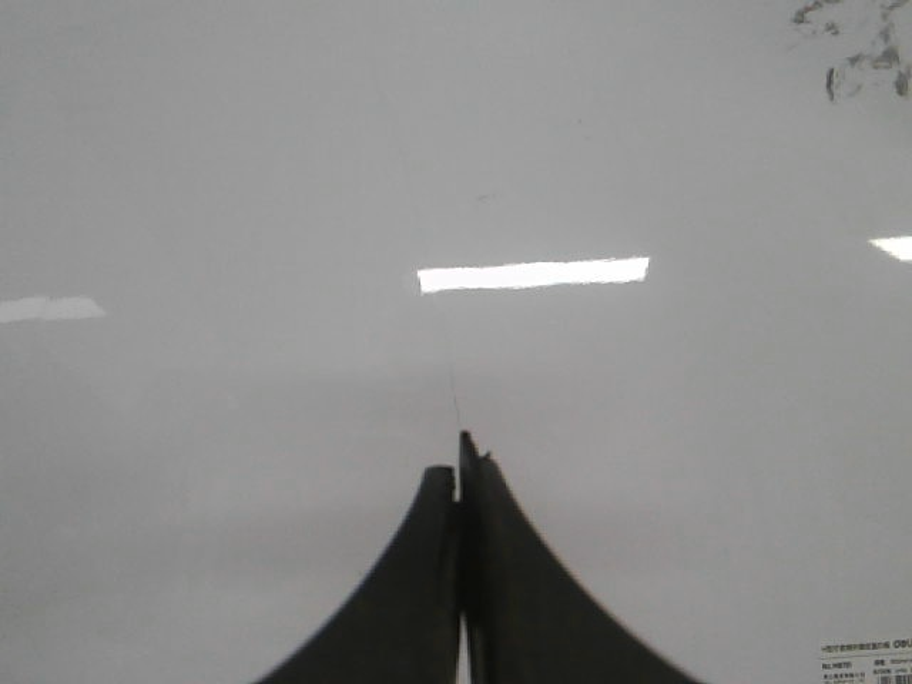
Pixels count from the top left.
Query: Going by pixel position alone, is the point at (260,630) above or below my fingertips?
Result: below
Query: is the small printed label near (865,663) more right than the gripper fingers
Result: yes
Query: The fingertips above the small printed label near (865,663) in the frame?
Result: yes
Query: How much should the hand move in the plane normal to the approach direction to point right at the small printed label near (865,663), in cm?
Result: right by 17.4; down by 17.1
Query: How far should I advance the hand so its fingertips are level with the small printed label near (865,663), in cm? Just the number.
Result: 13.6
